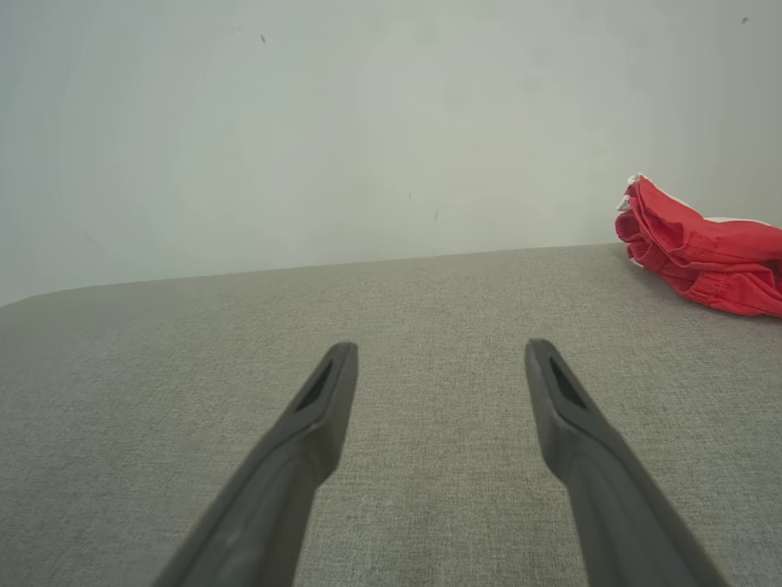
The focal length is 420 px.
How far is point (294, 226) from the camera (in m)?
0.594
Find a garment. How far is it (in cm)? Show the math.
Pixel: (741, 265)
Edges: (748, 315), (776, 228)
Apparent size = sqrt((776 - 748)^2 + (315 - 228)^2) = 91 px
True size ≈ 6.1 cm
Depth = focal length * true size / apparent size = 420 * 6.1 / 91 = 28.2 cm
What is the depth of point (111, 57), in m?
0.508
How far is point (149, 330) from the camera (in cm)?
34.6
